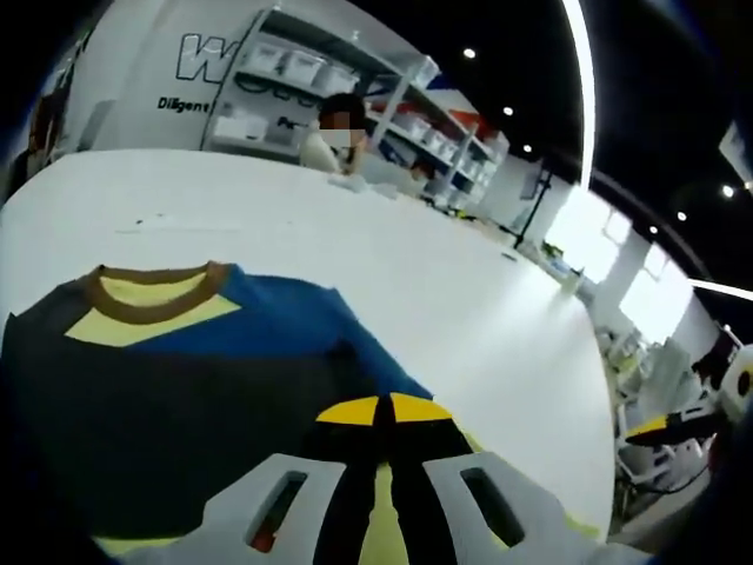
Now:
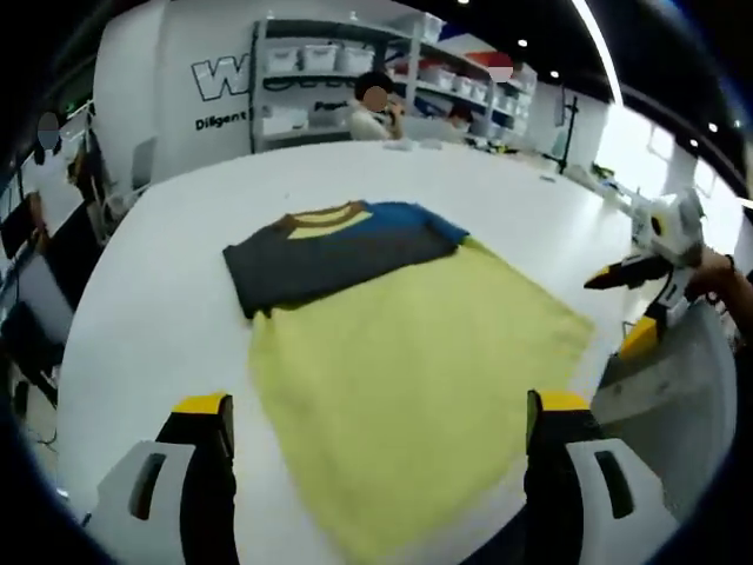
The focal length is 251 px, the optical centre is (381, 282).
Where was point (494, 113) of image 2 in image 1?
[456, 175]
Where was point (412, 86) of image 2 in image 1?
[383, 127]
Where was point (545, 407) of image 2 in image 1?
out of view
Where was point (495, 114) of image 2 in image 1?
[457, 176]
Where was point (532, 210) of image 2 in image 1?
[507, 308]
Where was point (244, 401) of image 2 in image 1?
out of view
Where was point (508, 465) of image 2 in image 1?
out of view
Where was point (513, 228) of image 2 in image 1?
[493, 354]
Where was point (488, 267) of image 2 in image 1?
hidden
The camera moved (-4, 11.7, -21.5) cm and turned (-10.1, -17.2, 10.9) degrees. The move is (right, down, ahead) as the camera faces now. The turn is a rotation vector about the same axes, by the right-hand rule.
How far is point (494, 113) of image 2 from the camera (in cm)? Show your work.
Match in image 1: (456, 175)
Lens distortion: too large to triangulate
Estimated depth ≈ 315.5 cm
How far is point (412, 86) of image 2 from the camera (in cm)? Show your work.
Match in image 1: (383, 127)
Lens distortion: too large to triangulate
Estimated depth ≈ 193.6 cm
